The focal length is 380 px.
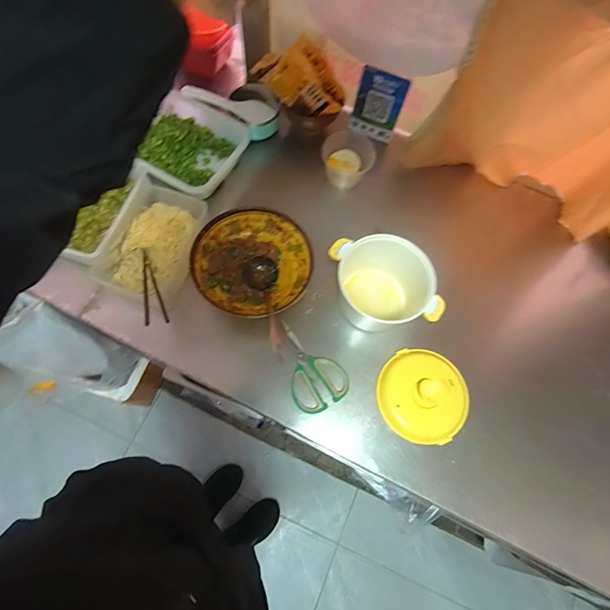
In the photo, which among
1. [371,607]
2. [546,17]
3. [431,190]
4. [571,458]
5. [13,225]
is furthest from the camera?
[371,607]

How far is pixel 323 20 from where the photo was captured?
788 millimetres

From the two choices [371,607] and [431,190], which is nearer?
[431,190]

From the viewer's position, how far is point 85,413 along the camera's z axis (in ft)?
4.409

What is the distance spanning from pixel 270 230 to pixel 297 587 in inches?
45.55

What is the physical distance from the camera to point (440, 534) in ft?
4.250

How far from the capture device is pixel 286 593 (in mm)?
1212

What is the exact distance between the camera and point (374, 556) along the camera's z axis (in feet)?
4.217

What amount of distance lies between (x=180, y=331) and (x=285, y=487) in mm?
850

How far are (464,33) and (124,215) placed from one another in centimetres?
72.8

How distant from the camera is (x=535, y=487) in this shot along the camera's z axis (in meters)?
0.753

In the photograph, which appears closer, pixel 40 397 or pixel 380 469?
pixel 380 469

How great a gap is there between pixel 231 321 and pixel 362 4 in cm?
67.5

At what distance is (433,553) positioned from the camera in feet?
4.201

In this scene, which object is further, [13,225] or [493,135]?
[493,135]

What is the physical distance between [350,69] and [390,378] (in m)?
0.686

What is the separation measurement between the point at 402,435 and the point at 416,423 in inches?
1.30

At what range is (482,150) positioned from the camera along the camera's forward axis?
822mm

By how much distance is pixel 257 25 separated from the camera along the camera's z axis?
2.838ft

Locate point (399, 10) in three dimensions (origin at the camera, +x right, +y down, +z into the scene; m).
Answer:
(0.180, -0.563, 0.721)

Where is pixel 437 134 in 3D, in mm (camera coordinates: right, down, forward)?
(286, -369, 815)

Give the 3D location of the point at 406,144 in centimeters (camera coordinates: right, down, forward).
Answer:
(23.5, -37.2, 87.6)

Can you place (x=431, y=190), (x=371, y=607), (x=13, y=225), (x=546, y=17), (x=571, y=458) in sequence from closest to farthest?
(x=13, y=225), (x=546, y=17), (x=571, y=458), (x=431, y=190), (x=371, y=607)
